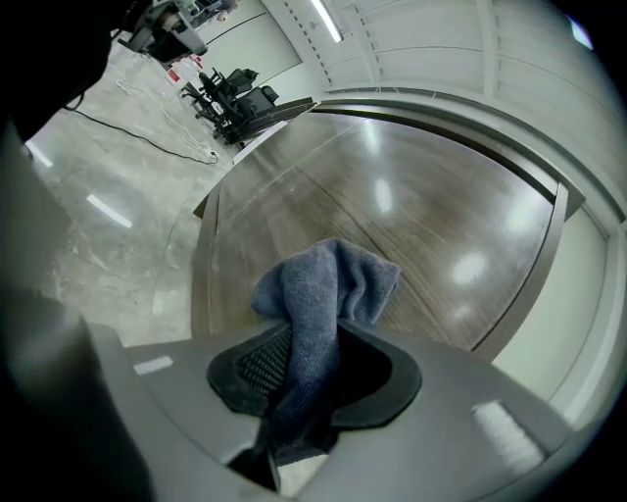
What's the camera depth reading for the point at (270, 143)?
A. 82.8 cm B. 157.6 cm C. 43.5 cm D. 22.9 cm
Answer: C.
The point at (424, 278) nearer to the lens than the point at (248, 314)?
A. No B. Yes
Answer: B.
I'd like the distance from the camera to the point at (321, 274).
A. 10.4 cm B. 7.0 cm
Answer: A.
The point at (321, 274) is how far from the point at (306, 189)?
A. 15.7 cm B. 8.0 cm C. 30.9 cm
Answer: A.
How far from the point at (328, 258) is the point at (424, 278)?
A. 3.1 cm B. 7.7 cm C. 2.0 cm D. 4.9 cm
Answer: B.
How long would a straight line from the point at (270, 143) to the point at (248, 314) be?
A. 52.9 cm B. 31.7 cm
Answer: A.
Which is the closer of the two, the point at (243, 320) or the point at (328, 258)?
A. the point at (243, 320) B. the point at (328, 258)
Answer: B.
Work out how far the point at (306, 189) is from the camera's viewpoint.
A. 44.4 cm B. 21.6 cm
Answer: B.
